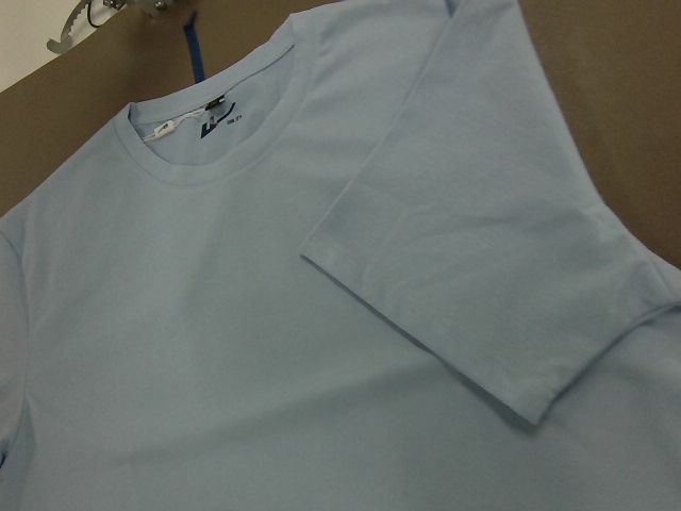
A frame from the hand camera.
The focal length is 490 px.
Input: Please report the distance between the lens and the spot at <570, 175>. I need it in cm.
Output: About 28.0 centimetres from the camera.
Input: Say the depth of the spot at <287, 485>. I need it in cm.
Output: 29.8 centimetres from the camera.
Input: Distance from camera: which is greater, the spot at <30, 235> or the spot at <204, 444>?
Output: The spot at <30, 235> is further.
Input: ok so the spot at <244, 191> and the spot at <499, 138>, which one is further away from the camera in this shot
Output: The spot at <244, 191> is more distant.
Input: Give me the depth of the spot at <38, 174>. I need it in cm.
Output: Somewhere near 45.2 centimetres.
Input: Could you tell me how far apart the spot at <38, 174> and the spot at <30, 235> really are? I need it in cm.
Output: About 6.0 centimetres.
